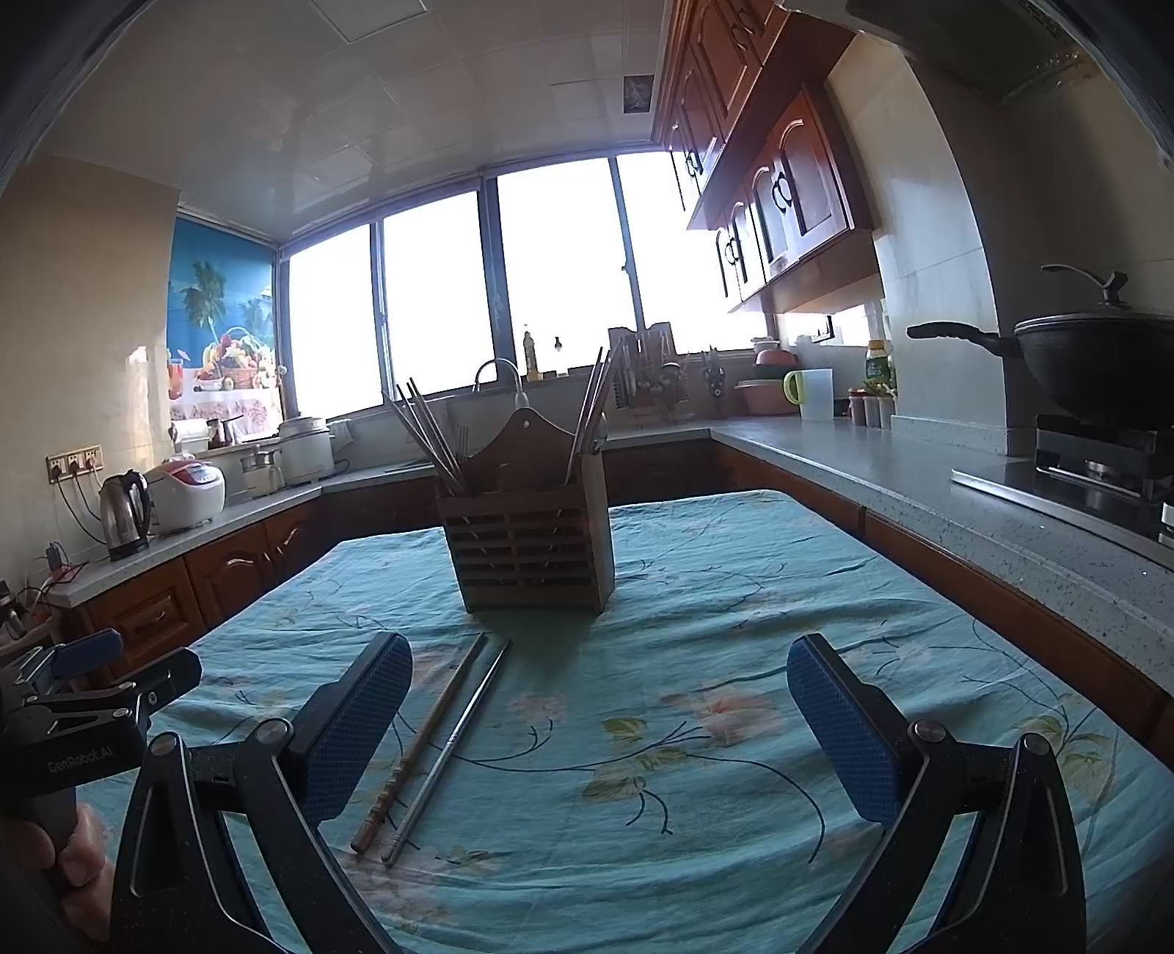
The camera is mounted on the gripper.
Input: Which side of the image centre is crowded by the brown wooden chopstick at pixel (x=401, y=773), right or left?
Output: left
Input: If x were measured leftward from the right edge, which of the brown wooden chopstick at pixel (x=401, y=773) and the image centre would have the higher x, the object or the centre?
Output: the object
